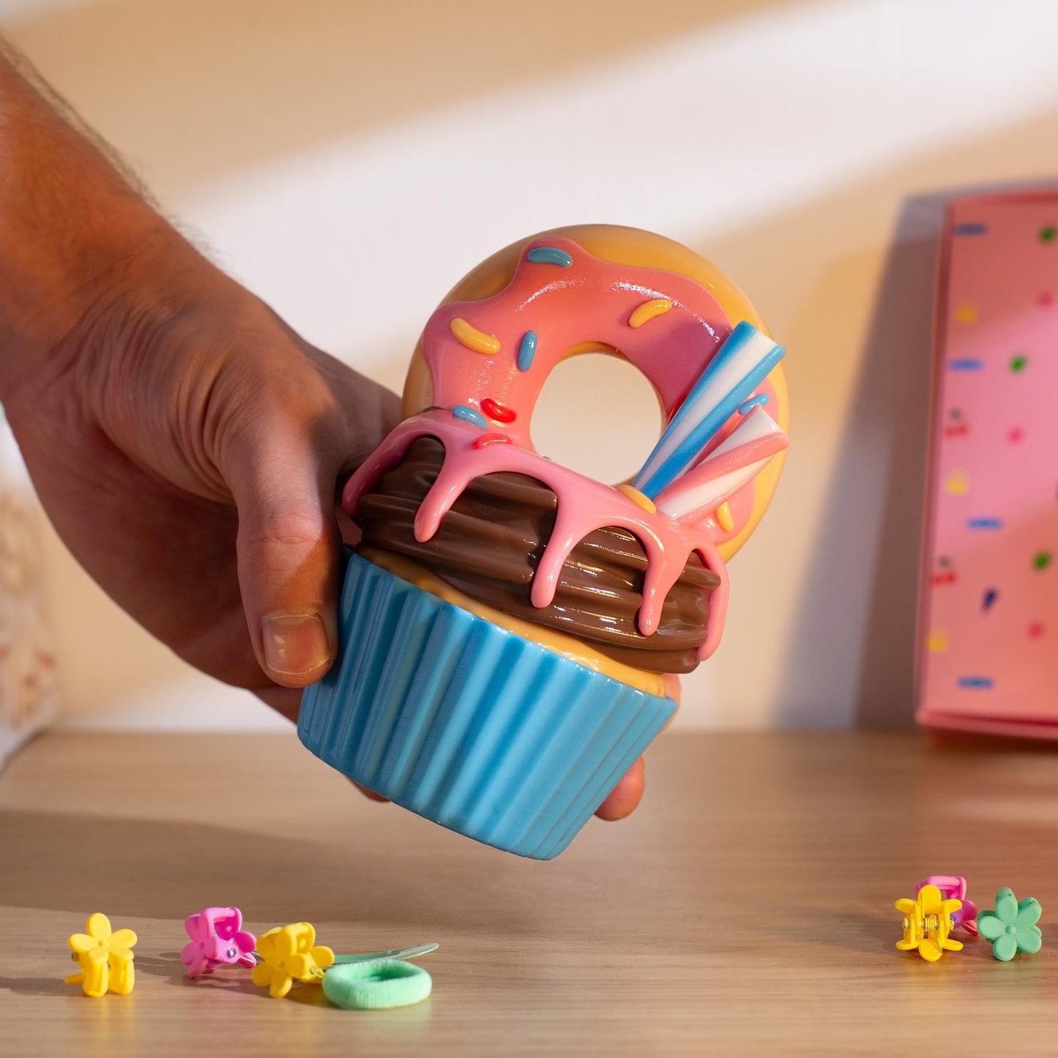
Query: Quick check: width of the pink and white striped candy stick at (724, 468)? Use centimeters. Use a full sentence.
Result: The estimated width of the pink and white striped candy stick at (724, 468) is 1.3 cm.
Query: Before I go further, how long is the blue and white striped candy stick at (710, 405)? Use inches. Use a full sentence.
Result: The overall length of the blue and white striped candy stick at (710, 405) works out to 2.2 in.
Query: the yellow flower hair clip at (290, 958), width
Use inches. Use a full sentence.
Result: The span of the yellow flower hair clip at (290, 958) from edge to edge is 0.7 in.
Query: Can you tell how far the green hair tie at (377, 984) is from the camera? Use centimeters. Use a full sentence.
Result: Along the camera's viewing axis, the green hair tie at (377, 984) is 48.7 cm out.
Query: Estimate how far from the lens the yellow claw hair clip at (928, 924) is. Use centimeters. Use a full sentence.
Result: From the lens, the yellow claw hair clip at (928, 924) is about 52.6 cm away.
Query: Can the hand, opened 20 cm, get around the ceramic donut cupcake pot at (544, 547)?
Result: yes
